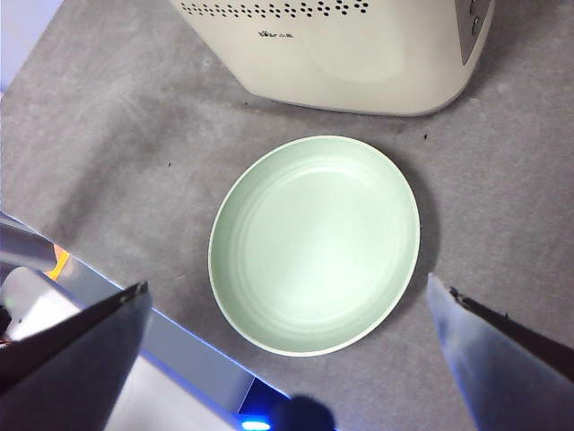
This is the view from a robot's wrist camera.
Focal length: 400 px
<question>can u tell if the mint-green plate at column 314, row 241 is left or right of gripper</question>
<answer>right</answer>
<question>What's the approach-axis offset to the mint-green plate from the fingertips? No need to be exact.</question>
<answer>9 in</answer>
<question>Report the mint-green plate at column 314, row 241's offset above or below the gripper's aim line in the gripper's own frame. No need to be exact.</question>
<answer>3 in down</answer>
